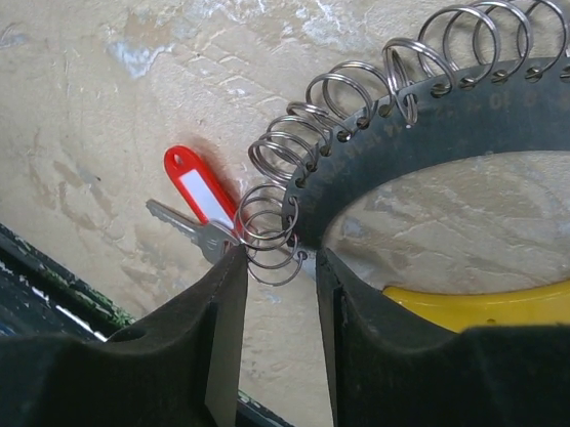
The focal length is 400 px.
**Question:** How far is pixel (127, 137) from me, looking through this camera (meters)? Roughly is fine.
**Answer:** The depth is 0.18 m.

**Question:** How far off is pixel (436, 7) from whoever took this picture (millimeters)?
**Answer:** About 113 mm from the camera.

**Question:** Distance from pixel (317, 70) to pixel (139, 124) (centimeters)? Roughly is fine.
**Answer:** Roughly 8 cm.

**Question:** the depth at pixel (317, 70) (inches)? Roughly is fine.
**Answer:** Close to 5 in.

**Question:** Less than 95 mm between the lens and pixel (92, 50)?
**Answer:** no

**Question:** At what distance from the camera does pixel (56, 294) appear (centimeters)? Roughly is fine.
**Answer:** Maybe 26 cm.

